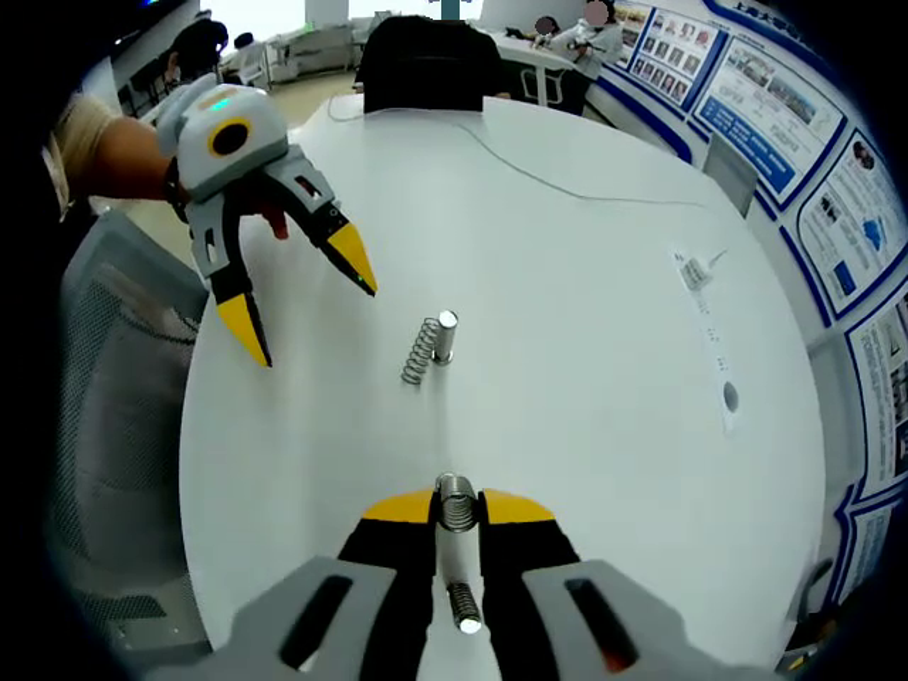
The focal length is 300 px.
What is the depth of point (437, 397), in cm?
21.8
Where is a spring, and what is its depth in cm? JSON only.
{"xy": [420, 353], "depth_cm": 22.5}
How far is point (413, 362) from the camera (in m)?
0.22
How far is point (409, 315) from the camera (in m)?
0.24
